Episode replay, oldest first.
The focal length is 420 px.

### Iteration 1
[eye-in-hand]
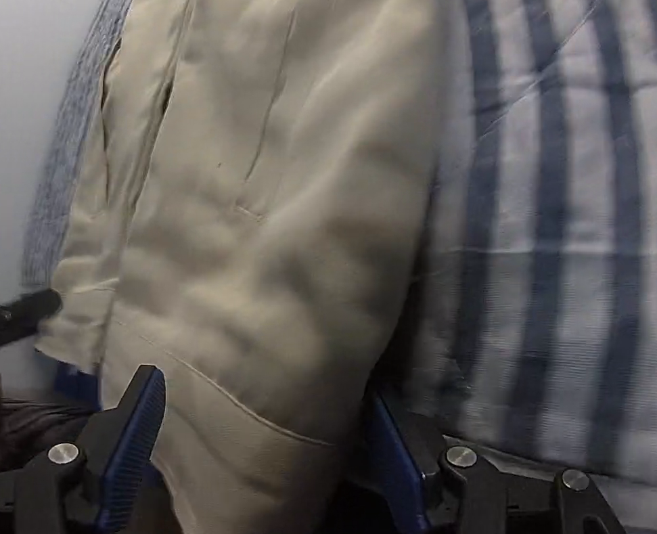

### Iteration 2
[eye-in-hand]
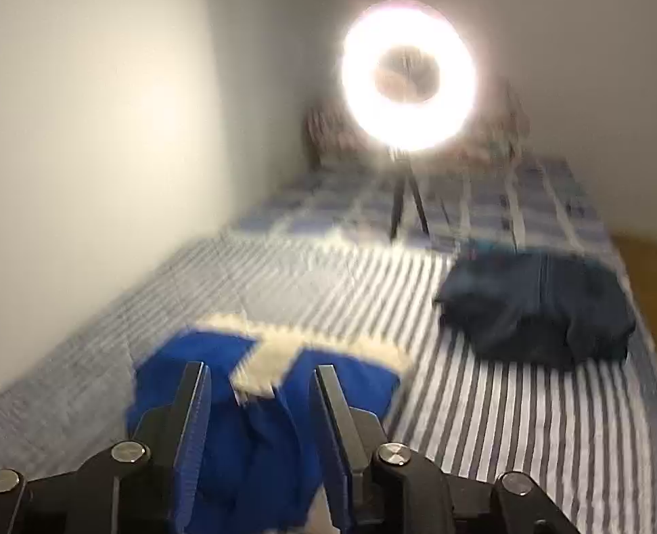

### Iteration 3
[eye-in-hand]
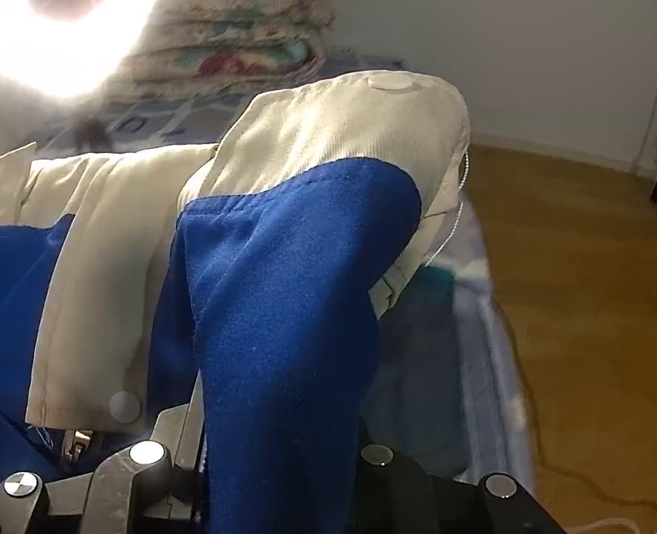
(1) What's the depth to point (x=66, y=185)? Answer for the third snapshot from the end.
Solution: 14.5 in
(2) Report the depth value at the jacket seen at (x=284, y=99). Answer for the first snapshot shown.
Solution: 5.9 in
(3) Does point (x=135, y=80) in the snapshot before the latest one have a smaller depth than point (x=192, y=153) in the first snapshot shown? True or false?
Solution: false
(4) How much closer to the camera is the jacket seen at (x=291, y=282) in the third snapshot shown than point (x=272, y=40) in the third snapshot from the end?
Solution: 2.9 in
